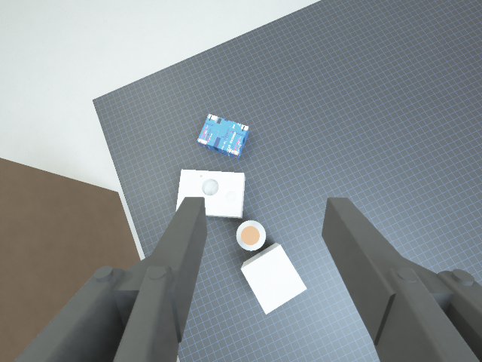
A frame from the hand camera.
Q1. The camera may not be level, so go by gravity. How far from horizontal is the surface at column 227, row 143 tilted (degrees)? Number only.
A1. 0

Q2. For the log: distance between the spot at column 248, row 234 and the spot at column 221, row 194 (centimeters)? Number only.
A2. 13

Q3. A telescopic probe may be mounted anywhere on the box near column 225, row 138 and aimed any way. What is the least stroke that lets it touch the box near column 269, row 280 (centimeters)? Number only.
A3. 20

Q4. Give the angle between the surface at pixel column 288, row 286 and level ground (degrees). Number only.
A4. 0

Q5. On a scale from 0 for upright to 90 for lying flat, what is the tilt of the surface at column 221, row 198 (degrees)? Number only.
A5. 90

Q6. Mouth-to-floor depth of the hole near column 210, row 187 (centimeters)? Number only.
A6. 3

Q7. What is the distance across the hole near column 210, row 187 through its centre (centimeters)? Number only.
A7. 4

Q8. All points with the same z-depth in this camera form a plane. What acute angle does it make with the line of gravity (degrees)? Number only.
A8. 77

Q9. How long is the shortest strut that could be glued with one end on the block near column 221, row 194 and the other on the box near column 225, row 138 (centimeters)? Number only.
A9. 4

